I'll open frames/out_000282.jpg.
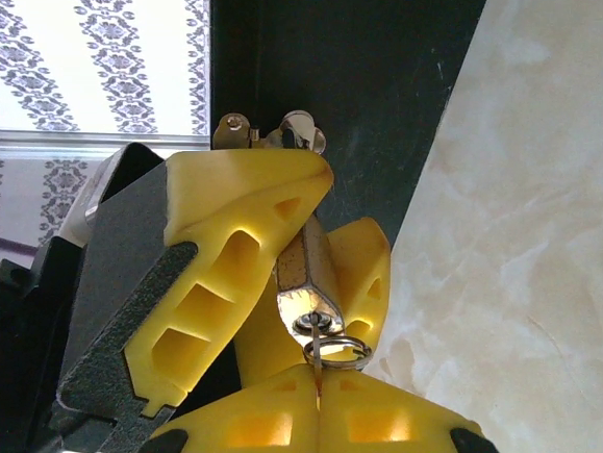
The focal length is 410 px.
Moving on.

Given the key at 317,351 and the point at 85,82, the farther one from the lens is the point at 85,82.
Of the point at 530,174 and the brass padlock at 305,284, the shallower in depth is the brass padlock at 305,284.
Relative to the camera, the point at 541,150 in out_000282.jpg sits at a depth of one hundred eight millimetres.
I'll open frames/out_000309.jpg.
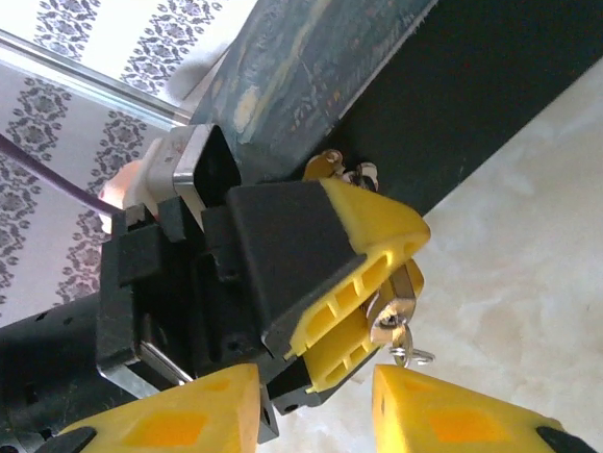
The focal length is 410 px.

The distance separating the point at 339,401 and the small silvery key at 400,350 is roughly one hundred ten millimetres.
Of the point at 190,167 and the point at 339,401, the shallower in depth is the point at 190,167.
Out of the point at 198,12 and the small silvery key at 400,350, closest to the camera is the small silvery key at 400,350.
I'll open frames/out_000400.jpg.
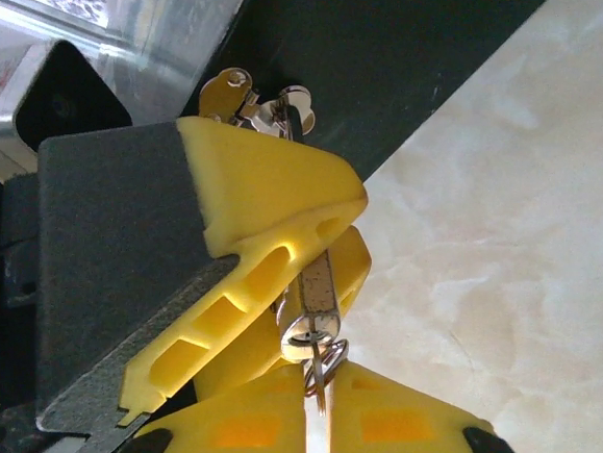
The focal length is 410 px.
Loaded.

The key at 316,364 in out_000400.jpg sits eighty-eight millimetres from the camera.
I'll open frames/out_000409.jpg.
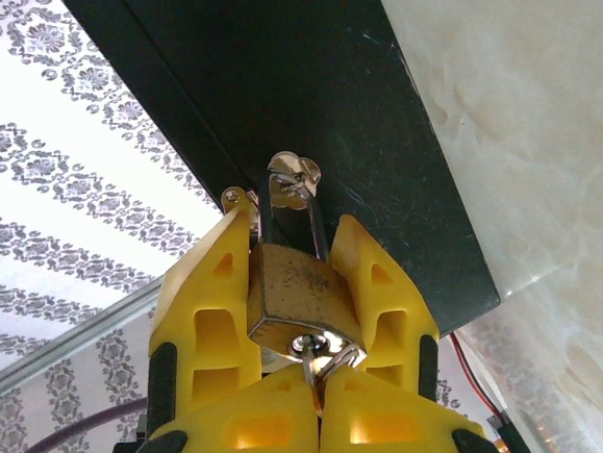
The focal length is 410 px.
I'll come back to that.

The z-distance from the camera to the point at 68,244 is six hundred sixty-two millimetres.
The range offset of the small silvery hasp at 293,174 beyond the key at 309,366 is sixty-seven millimetres.
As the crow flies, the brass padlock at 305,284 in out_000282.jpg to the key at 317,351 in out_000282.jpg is sixteen millimetres.
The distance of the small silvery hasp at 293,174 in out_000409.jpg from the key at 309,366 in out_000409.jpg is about eighty-two millimetres.
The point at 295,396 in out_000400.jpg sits seventy-four millimetres from the camera.
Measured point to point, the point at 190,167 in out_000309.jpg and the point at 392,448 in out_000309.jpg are one hundred thirty-three millimetres apart.
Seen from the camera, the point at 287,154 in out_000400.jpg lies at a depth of eighty-five millimetres.
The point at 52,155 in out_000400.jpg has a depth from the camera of eighty-seven millimetres.
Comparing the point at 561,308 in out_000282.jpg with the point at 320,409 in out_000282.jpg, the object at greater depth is the point at 561,308 in out_000282.jpg.
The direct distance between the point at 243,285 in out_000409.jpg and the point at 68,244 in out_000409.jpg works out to six hundred sixty-nine millimetres.
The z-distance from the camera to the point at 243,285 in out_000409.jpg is ninety-eight millimetres.
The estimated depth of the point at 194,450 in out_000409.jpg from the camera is sixty millimetres.
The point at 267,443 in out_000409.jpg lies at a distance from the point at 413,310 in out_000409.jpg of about fifty-two millimetres.
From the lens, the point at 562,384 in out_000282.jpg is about one hundred three millimetres away.
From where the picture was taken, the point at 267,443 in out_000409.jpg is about seventy-three millimetres away.
